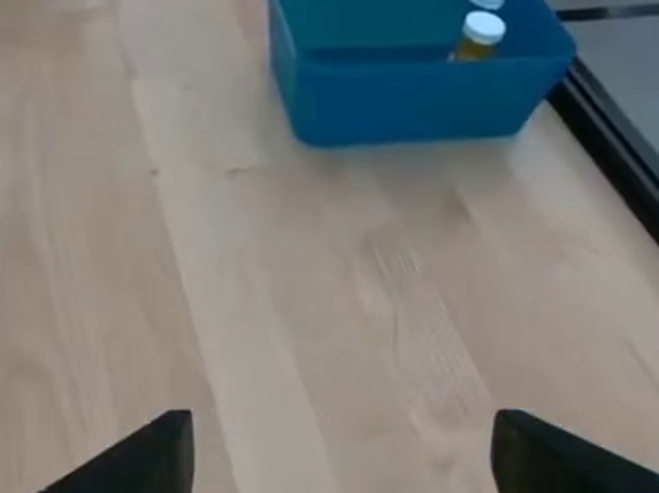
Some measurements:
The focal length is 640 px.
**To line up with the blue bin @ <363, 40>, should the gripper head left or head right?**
Right.

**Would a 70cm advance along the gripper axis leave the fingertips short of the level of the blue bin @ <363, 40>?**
No.

